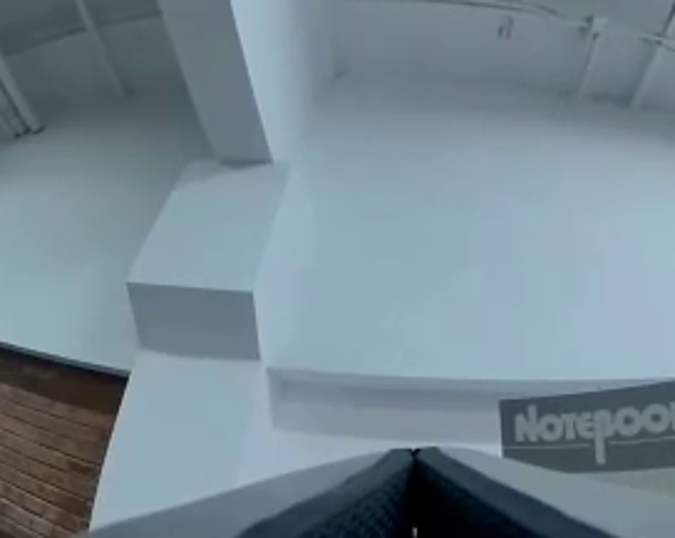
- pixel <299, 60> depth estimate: 1.44 metres
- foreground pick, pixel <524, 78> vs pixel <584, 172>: pixel <584, 172>
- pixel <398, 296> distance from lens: 1.14 metres
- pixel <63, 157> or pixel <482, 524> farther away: pixel <63, 157>
